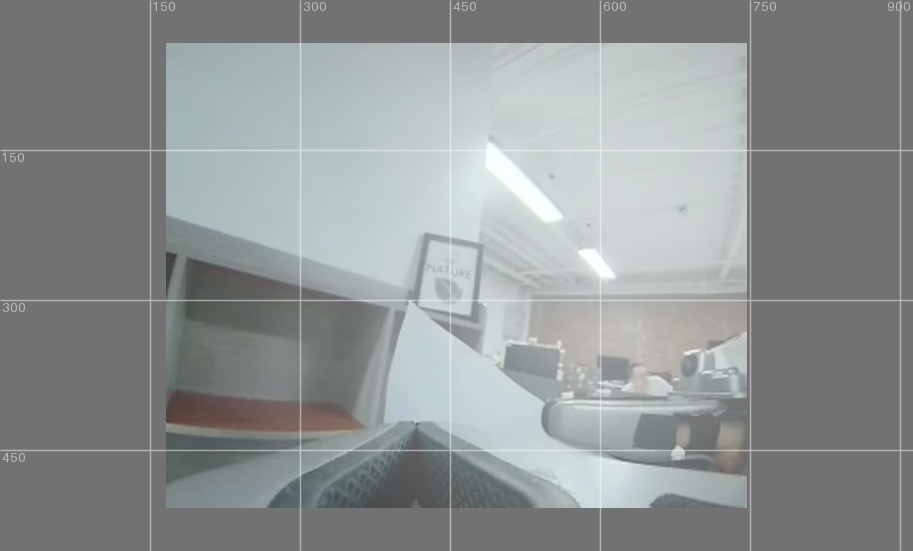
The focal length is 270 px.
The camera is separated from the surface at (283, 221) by 40.8cm.
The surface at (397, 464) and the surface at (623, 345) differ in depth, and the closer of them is the surface at (397, 464).
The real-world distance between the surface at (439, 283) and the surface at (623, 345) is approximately 495.5cm.
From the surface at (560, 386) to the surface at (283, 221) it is 254.9cm.
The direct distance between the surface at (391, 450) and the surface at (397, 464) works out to 0.8cm.
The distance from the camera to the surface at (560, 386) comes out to 232.3cm.
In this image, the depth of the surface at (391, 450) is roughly 8.4cm.
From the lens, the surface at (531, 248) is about 418.0cm away.
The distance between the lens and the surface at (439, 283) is 61.6cm.
